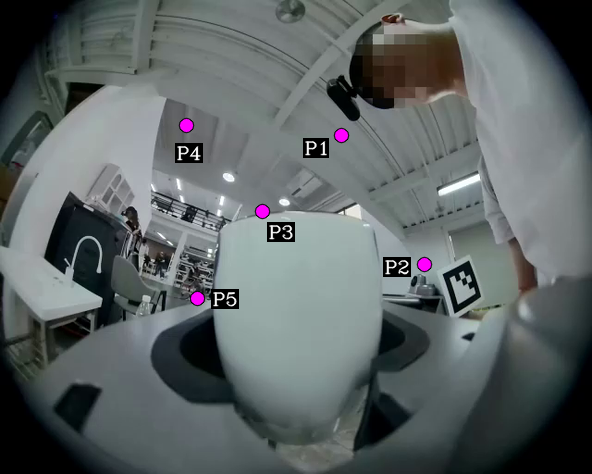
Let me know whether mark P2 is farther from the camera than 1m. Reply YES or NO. YES
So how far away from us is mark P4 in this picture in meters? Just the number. 3.58
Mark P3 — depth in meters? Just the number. 7.57
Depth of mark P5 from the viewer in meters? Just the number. 3.56
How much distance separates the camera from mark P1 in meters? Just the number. 1.41
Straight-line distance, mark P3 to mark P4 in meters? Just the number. 5.37
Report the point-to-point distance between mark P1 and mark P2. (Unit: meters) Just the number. 3.40
